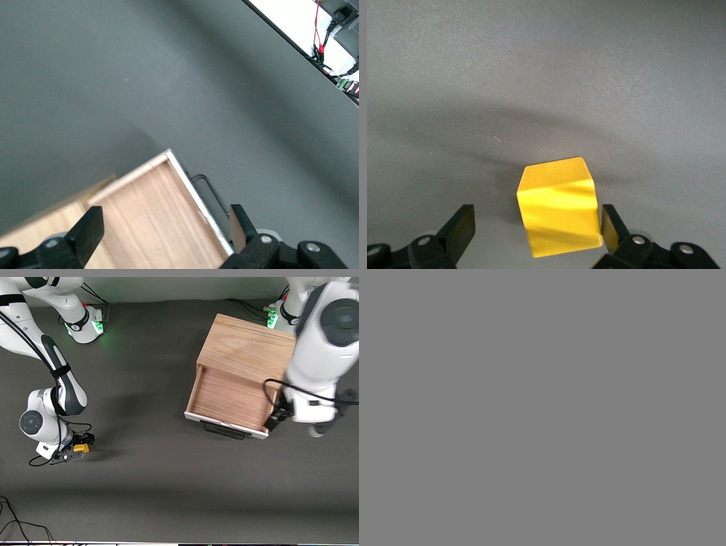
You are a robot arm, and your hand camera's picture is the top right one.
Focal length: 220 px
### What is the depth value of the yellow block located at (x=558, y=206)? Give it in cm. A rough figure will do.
Roughly 13 centimeters from the viewpoint.

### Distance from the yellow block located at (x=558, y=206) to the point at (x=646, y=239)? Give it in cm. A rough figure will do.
Just about 5 centimeters.

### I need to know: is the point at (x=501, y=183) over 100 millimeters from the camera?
Yes.

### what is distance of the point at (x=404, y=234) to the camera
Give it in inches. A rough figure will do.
Maybe 8 inches.

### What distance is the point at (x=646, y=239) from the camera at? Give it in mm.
The depth is 103 millimeters.

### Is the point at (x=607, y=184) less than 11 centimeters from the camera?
No.

